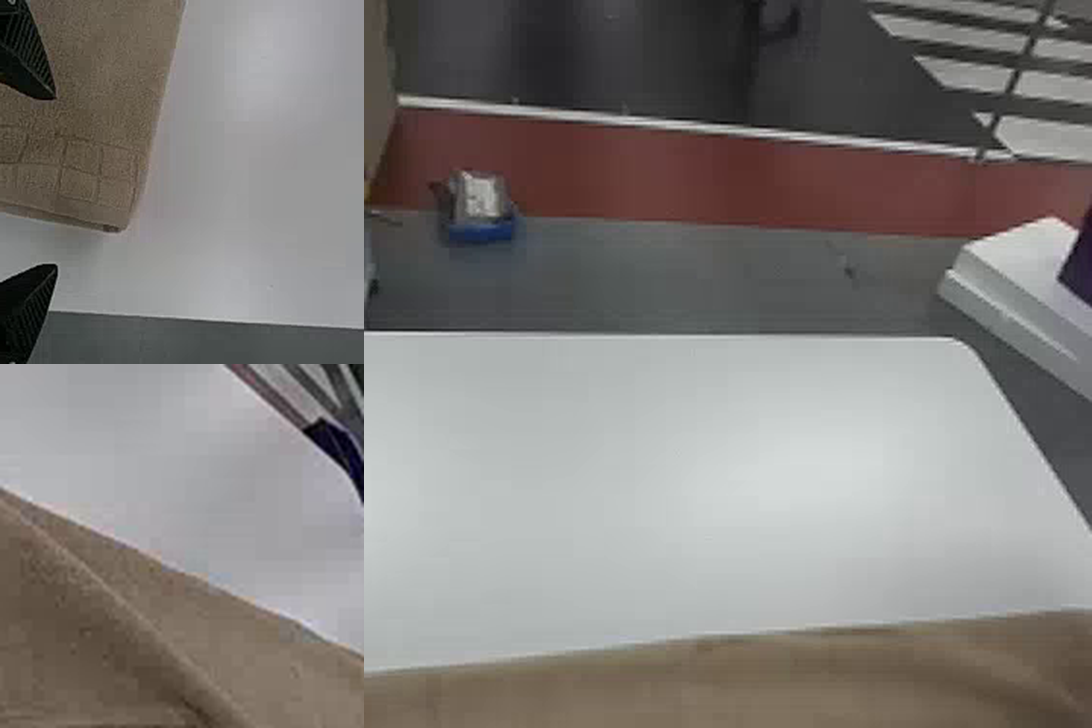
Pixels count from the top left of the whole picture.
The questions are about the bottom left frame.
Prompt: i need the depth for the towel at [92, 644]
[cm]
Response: 36.2 cm

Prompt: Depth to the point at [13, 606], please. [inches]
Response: 12.8 in

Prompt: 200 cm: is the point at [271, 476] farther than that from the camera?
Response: no

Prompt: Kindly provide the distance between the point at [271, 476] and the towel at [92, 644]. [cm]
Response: 48.2 cm

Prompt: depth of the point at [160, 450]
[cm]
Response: 57.4 cm

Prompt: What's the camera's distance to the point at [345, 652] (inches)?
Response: 26.0 in

